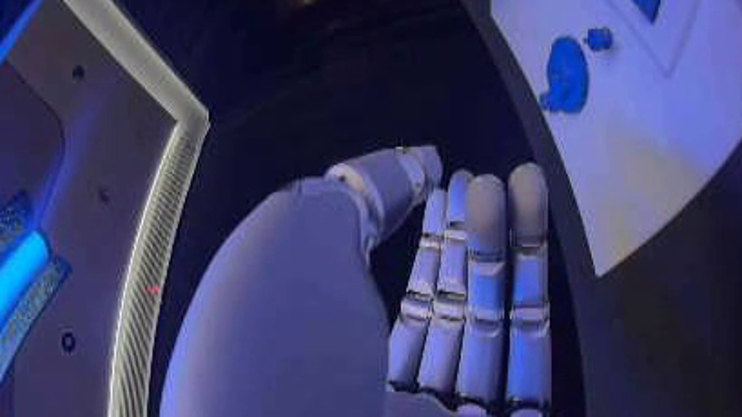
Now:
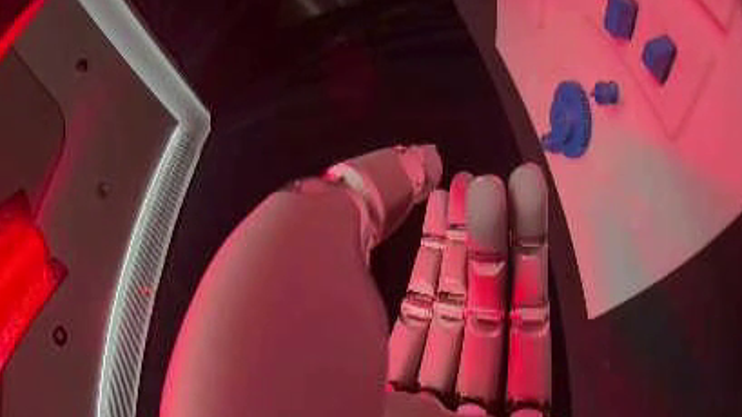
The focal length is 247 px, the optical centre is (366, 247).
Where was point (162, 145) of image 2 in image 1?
[161, 146]
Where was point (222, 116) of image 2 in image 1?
[220, 113]
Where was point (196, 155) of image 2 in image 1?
[196, 153]
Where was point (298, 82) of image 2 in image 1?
[291, 72]
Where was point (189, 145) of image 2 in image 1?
[189, 144]
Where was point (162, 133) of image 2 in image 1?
[161, 133]
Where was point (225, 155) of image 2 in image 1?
[225, 148]
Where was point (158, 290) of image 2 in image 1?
[164, 288]
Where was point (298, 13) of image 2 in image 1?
[291, 4]
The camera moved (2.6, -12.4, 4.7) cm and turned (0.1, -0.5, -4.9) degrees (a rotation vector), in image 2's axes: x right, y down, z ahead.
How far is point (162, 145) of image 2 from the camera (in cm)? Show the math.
Same point in image 1: (161, 146)
Lens distortion: too large to triangulate
Estimated depth ≈ 120.3 cm
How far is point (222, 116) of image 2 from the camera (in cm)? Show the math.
Same point in image 1: (220, 113)
Lens distortion: too large to triangulate
Estimated depth ≈ 147.5 cm
